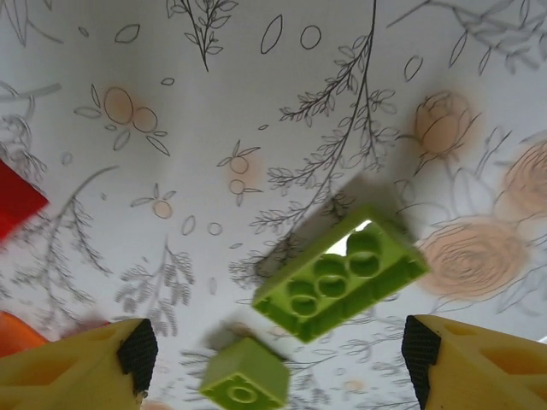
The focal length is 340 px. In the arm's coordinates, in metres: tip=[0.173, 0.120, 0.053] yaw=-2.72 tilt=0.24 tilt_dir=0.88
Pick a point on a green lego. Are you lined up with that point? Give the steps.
Green lego: pixel (365, 260)
Where the gripper would land: (302, 237)
Offset right in the picture ≈ 0.024 m
Offset up in the picture ≈ -0.002 m
Picture right, in the arm's axes = (cos(yaw), sin(yaw)) = (cos(-2.72), sin(-2.72)) = (-0.912, -0.409)
Picture up, in the arm's axes = (-sin(yaw), cos(yaw)) = (0.409, -0.912)
Move = offset right × picture right + offset up × picture up = 0.024 × (-0.912, -0.409) + (-0.002) × (0.409, -0.912) = (-0.023, -0.008) m
New position = tip + move = (0.173, 0.120) + (-0.023, -0.008) = (0.150, 0.112) m
Distance to move = √((-0.023)² + (-0.008)²) = 0.024 m
Lined up (within 0.02 m)? 0.024 ≥ 0.02, so no
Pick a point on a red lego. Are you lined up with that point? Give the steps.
Red lego: pixel (21, 201)
Where the gripper would land: (302, 237)
Offset right in the picture ≈ -0.114 m
Offset up in the picture ≈ 0.012 m
Picture right, in the arm's axes = (cos(yaw), sin(yaw)) = (cos(-2.72), sin(-2.72)) = (-0.912, -0.409)
Picture up, in the arm's axes = (-sin(yaw), cos(yaw)) = (0.409, -0.912)
Move = offset right × picture right + offset up × picture up = -0.114 × (-0.912, -0.409) + 0.012 × (0.409, -0.912) = (0.109, 0.036) m
New position = tip + move = (0.173, 0.120) + (0.109, 0.036) = (0.282, 0.156) m
Distance to move = √(0.109² + 0.036²) = 0.115 m
Lined up (within 0.02 m)? 0.115 ≥ 0.02, so no
